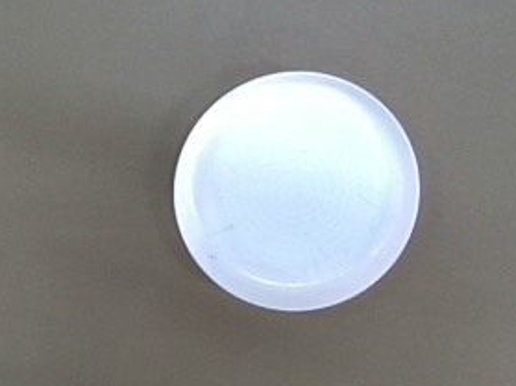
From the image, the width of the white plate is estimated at 187 mm.
